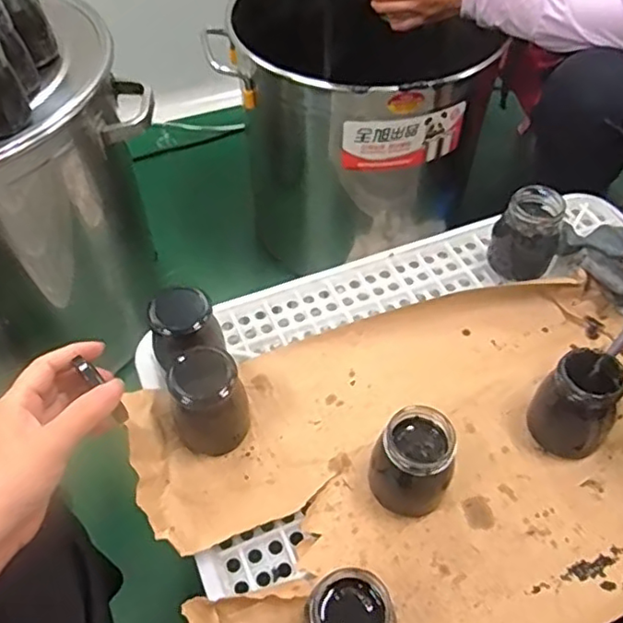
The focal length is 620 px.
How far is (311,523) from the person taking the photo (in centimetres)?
52.5

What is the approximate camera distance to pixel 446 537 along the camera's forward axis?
0.517 metres

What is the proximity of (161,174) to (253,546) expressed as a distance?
39.41 inches

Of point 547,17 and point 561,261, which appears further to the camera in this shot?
point 547,17

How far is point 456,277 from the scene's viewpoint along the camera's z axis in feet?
2.319

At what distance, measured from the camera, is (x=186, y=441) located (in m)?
0.568

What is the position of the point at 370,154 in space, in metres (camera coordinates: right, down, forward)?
(0.083, -0.219, 0.880)

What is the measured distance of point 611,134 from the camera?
0.842 meters

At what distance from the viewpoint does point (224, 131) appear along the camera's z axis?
53.66 inches

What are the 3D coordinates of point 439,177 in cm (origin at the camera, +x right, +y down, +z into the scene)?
(21.3, -22.4, 105.4)

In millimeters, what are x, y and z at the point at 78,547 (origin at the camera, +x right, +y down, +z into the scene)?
(-174, 177, 455)

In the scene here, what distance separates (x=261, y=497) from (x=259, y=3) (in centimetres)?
90.7

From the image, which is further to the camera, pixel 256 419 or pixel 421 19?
pixel 421 19

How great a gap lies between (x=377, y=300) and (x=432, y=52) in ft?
2.369

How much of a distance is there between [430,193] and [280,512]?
0.710 meters

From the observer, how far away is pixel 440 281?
704 millimetres

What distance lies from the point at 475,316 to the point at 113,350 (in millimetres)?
566

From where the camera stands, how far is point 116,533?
2.549 feet

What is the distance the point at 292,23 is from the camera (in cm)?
114.9

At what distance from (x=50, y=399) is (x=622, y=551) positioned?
18.40 inches

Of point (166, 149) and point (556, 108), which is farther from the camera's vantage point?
point (166, 149)

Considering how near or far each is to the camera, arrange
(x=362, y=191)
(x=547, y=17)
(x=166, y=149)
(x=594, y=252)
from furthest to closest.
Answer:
(x=166, y=149), (x=362, y=191), (x=547, y=17), (x=594, y=252)

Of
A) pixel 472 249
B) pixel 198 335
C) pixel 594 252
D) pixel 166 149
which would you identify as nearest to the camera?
pixel 198 335
